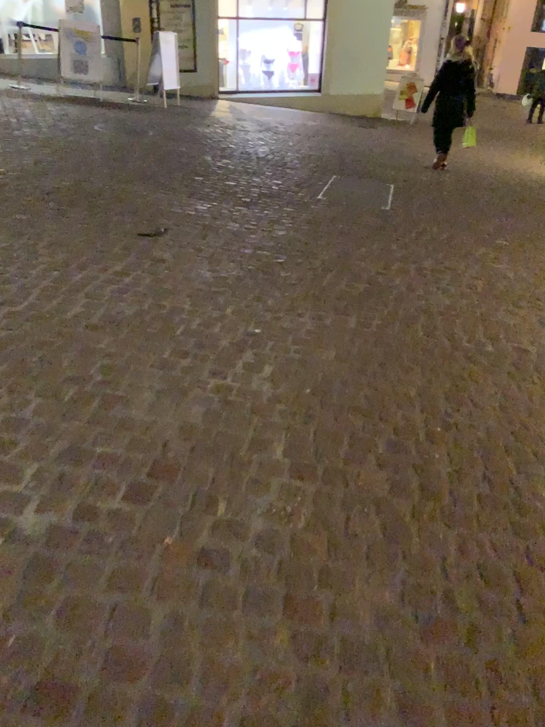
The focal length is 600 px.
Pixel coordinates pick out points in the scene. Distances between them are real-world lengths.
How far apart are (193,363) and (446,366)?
1108 mm

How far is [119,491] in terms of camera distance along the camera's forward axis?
5.64 ft

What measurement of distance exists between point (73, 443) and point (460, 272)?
9.27ft

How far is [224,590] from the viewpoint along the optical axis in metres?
1.45

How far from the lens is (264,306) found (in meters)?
3.00

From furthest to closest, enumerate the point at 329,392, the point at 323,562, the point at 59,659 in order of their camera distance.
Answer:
the point at 329,392 > the point at 323,562 > the point at 59,659

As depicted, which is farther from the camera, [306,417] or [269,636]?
[306,417]

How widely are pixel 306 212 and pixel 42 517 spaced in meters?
3.58

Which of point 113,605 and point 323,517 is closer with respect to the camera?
point 113,605

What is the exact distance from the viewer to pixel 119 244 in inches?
143

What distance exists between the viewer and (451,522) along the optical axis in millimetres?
1756

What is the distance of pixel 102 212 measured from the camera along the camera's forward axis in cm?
420

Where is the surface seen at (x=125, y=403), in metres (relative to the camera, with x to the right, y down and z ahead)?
(-0.52, 0.17, 2.12)

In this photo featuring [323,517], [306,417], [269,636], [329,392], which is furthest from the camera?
[329,392]

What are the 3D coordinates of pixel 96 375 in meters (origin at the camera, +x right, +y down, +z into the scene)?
(-0.66, 0.07, 2.26)

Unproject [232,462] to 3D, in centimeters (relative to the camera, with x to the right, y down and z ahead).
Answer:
(-12, 34, 189)

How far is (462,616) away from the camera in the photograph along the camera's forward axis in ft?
4.82

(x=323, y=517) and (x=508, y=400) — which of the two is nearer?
(x=323, y=517)

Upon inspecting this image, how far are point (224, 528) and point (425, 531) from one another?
22.6 inches

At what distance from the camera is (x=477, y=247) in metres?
4.45

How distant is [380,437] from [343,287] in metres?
1.45

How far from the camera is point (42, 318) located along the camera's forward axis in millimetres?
2645

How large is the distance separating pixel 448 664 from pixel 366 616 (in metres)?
0.20
